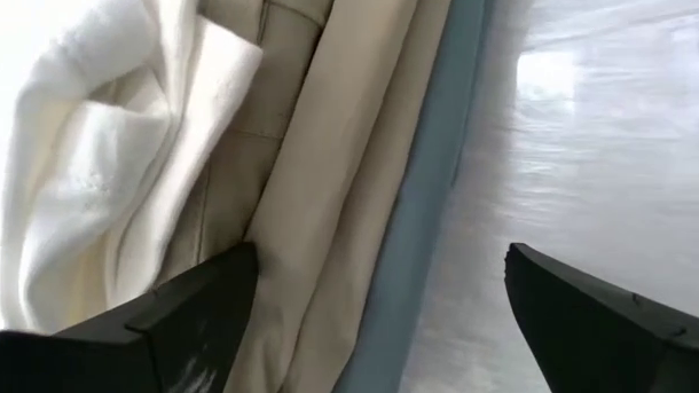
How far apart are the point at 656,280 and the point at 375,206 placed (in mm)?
100

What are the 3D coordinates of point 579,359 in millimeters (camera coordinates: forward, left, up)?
(75, -47, -33)

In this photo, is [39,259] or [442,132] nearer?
[39,259]

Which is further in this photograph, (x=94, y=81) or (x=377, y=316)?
(x=377, y=316)

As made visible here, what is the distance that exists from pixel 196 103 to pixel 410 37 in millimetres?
72

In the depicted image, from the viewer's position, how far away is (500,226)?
0.154m

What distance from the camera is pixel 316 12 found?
0.112m

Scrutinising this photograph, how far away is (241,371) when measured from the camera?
0.111 m

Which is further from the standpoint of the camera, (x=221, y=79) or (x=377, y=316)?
(x=377, y=316)

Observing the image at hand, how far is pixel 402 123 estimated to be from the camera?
4.88 inches

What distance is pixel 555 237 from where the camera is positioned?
143 millimetres

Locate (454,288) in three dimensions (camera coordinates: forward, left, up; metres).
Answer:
(0.167, -0.047, -0.041)

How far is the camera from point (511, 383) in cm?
15.7

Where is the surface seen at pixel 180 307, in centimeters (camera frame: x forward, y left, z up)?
(6.6, 3.0, -2.0)

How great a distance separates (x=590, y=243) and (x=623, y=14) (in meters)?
0.080

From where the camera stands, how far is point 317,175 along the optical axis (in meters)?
0.108

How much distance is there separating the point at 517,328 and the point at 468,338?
0.022 meters

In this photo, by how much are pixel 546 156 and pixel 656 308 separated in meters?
0.086

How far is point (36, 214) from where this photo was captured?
0.086 m

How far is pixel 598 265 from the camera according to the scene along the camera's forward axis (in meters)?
0.136
